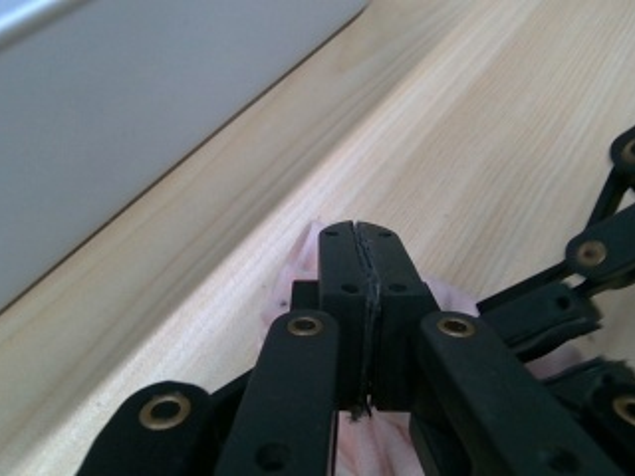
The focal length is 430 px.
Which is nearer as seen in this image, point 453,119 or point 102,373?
point 102,373

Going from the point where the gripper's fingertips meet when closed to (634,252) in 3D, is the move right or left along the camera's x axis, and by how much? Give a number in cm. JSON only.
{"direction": "right", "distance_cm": 5.1}

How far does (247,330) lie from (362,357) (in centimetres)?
7.7

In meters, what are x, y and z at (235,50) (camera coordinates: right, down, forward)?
(-0.029, -0.066, 0.151)

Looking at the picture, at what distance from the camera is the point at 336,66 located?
0.201 m

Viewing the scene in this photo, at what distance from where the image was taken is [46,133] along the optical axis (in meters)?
0.108

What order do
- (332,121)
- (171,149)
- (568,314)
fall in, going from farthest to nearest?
(332,121) → (171,149) → (568,314)

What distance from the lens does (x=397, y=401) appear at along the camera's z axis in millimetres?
68

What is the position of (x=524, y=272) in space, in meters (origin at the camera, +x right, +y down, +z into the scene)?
(0.073, 0.012, 0.151)

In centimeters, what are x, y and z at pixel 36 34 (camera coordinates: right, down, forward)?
(-5.9, -4.3, 9.0)

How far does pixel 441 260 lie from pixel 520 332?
64 mm

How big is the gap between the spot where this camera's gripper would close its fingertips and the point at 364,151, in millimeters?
76

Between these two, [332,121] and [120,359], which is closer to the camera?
[120,359]

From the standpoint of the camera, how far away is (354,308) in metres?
0.064

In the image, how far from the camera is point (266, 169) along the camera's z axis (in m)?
0.169

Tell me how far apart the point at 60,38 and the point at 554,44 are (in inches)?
8.70

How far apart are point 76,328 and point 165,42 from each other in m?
0.091

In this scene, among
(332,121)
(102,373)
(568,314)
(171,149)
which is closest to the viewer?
(568,314)

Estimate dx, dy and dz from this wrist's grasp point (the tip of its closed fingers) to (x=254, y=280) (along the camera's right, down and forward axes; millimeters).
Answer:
(-31, 7, 32)

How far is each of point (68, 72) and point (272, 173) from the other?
8.0cm

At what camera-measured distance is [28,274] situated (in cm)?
13.5

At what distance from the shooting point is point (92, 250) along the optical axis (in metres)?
0.149

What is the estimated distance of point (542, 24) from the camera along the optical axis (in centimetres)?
22.4

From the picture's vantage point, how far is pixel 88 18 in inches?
3.84

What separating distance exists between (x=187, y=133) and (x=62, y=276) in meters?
0.065

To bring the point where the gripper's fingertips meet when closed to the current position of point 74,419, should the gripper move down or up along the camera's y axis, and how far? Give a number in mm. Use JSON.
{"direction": "down", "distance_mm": 44}

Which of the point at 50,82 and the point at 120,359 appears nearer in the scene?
the point at 50,82
